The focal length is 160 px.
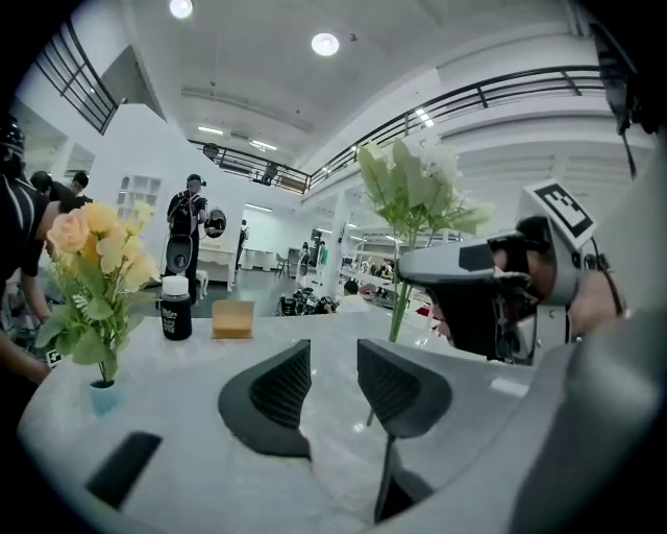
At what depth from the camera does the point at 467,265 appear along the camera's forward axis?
92mm

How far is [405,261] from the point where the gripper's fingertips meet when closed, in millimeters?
77

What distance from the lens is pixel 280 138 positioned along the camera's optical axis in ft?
13.899

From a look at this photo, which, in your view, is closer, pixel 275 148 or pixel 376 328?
pixel 376 328

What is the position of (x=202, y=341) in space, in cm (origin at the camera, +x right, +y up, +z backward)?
(-34.9, -20.8, -31.9)

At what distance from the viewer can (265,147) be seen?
14.092 feet

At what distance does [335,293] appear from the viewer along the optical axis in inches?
123.09

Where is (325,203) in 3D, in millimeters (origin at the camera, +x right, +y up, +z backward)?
(-248, 1613, -4147)

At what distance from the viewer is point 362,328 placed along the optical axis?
0.629 meters

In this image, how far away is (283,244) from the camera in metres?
5.084

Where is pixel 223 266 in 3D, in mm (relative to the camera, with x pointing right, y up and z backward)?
(-2066, -67, -2580)

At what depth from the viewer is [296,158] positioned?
492.3 cm

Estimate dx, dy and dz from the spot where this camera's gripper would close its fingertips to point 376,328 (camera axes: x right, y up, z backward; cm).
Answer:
(17.6, -23.3, -54.1)

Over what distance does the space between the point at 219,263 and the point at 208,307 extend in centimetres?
96.3

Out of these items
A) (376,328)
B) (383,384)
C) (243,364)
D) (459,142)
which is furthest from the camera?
(459,142)

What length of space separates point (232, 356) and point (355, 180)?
3124 millimetres

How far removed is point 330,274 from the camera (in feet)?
10.079

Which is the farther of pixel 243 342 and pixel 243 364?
pixel 243 342

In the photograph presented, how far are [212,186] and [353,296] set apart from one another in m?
3.340

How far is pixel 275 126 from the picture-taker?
3882mm

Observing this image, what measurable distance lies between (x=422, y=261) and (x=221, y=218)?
3.532 meters

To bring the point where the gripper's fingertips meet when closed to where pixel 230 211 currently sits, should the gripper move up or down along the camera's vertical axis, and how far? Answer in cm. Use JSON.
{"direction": "up", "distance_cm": 111.3}

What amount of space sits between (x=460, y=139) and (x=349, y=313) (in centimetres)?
219.8

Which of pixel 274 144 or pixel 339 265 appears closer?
pixel 339 265

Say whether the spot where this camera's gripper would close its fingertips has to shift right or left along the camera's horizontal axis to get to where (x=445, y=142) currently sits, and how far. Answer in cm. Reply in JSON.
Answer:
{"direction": "right", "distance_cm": 132.4}

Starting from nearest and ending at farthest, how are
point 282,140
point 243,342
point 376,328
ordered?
point 243,342
point 376,328
point 282,140

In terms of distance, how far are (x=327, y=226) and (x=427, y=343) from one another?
5274mm
